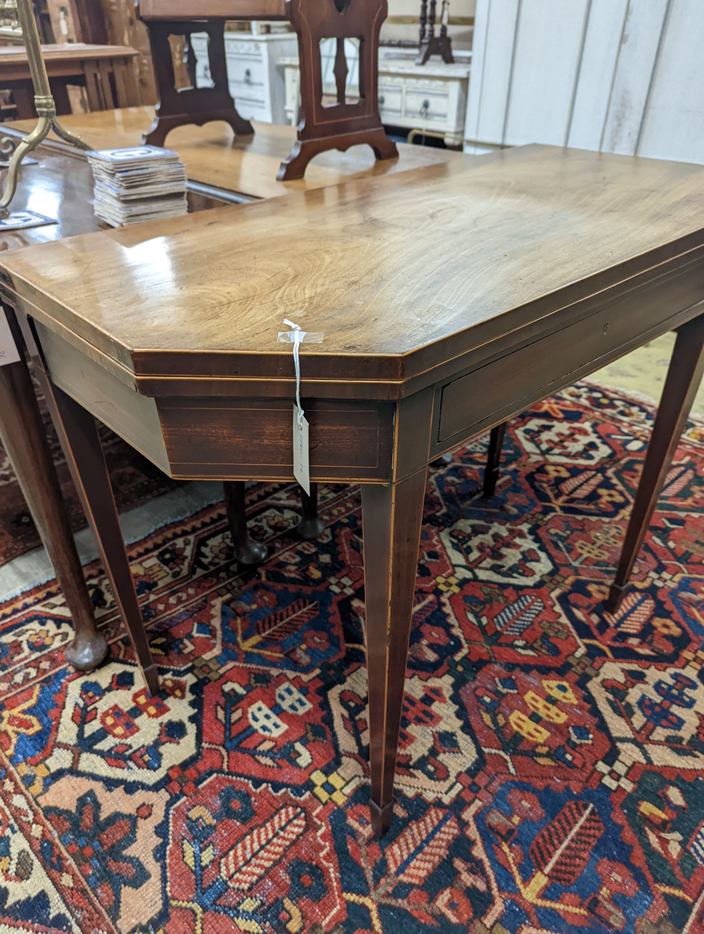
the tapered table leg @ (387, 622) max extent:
0.5m
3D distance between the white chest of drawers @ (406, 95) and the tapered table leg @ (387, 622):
3.3m
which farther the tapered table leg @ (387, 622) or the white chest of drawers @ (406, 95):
the white chest of drawers
